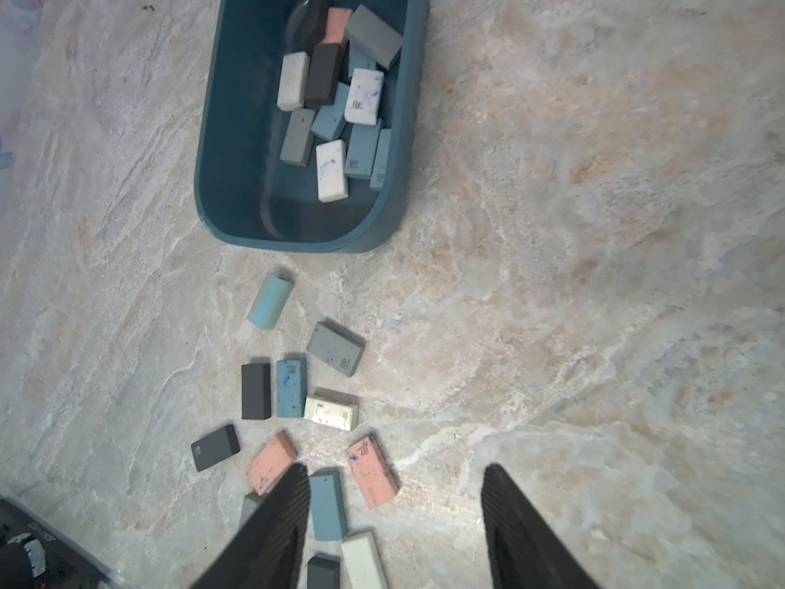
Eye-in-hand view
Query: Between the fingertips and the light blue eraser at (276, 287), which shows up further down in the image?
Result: The fingertips
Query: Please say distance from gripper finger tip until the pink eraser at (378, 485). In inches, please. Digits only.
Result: 6.8
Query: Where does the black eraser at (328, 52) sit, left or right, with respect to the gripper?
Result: left
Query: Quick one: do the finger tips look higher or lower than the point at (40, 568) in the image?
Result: Higher
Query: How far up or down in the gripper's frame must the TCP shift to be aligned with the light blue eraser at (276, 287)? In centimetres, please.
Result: 3.5 down
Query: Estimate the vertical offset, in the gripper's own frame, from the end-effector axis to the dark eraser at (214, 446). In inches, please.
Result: 6.3 down
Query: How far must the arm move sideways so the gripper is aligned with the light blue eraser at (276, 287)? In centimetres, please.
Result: 10.6 to the left
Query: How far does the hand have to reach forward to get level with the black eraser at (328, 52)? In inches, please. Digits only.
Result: 10.5
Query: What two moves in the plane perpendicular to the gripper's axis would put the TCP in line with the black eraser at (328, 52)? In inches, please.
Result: 2.4 to the left and 5.2 up
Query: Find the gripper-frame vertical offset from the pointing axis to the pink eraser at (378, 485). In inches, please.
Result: 5.5 down
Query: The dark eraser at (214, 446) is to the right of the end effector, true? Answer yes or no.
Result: No
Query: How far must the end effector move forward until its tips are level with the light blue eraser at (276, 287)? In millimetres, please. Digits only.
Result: 195
